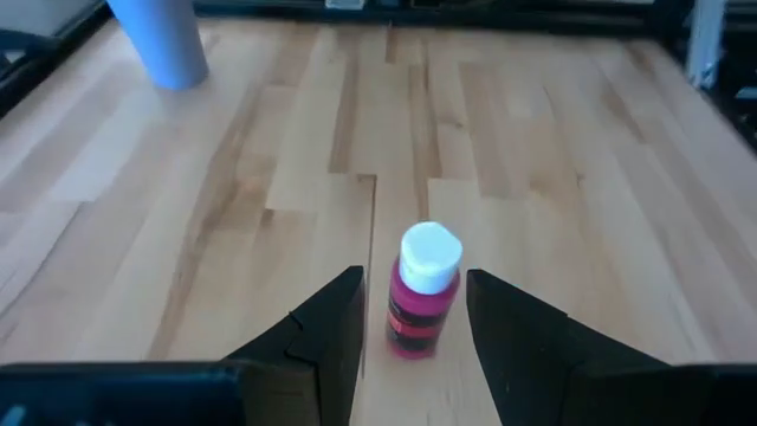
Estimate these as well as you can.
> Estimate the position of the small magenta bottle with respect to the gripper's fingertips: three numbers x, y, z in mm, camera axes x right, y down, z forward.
(9, 11, 61)
